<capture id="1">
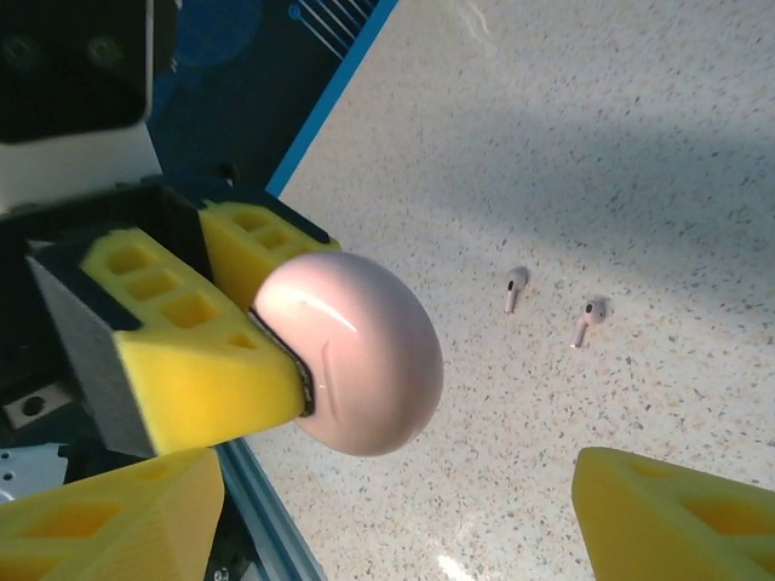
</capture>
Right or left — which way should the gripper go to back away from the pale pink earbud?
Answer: left
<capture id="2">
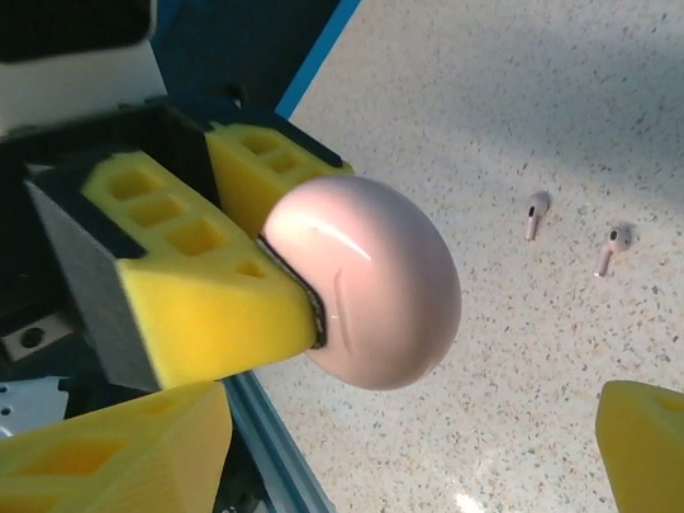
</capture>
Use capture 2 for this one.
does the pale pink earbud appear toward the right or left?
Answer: right
